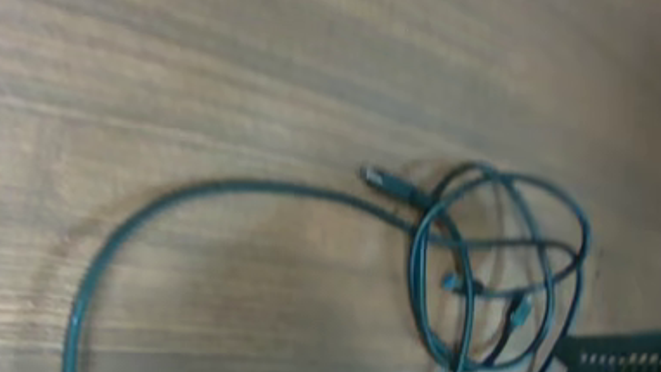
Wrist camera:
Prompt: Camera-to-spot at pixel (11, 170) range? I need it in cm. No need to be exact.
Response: 23 centimeters.

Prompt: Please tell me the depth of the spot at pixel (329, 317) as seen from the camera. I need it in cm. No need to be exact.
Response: 33 centimeters.

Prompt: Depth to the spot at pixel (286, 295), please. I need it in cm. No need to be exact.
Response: 31 centimeters.

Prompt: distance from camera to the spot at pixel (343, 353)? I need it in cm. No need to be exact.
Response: 33 centimeters.

